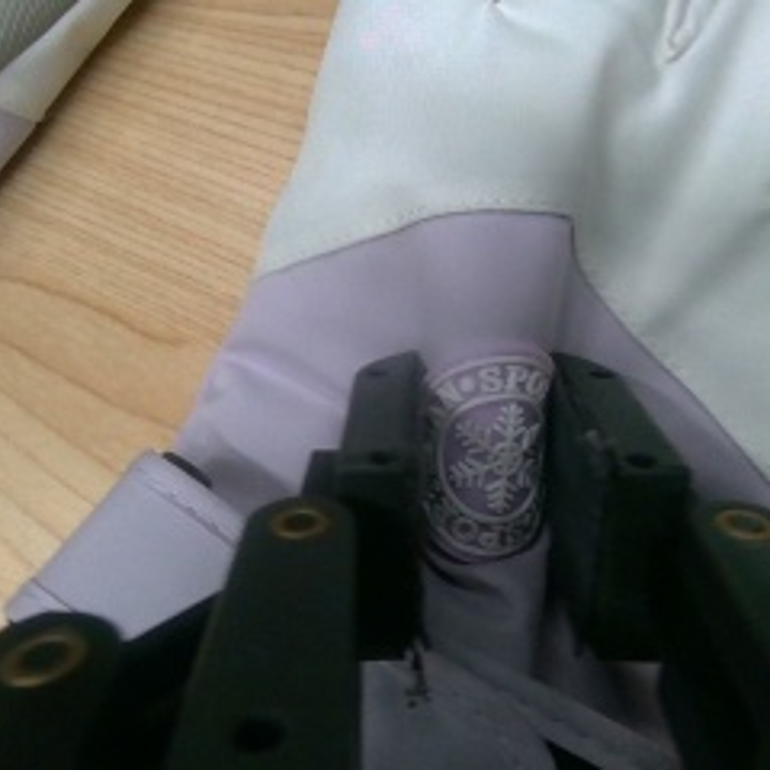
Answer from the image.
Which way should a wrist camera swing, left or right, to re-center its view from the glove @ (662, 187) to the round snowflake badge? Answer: Left.
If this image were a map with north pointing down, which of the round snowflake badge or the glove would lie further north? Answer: The round snowflake badge.
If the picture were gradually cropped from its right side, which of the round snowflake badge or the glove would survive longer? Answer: The round snowflake badge.
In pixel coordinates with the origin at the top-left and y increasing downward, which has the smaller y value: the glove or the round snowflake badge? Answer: The glove.
